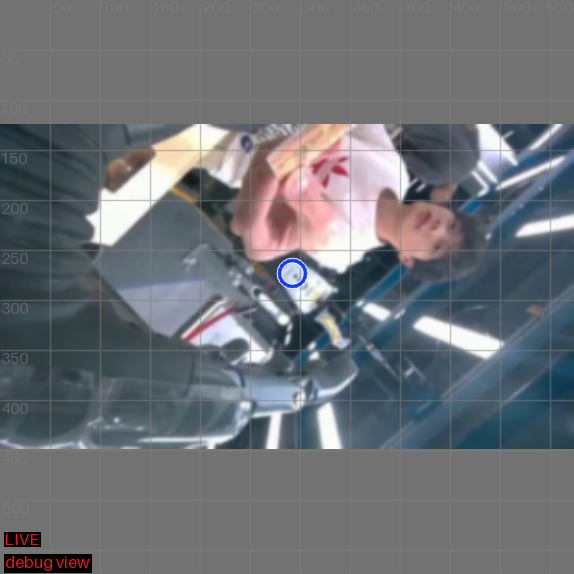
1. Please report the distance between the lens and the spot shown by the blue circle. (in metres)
Somewhere near 2.12 m.
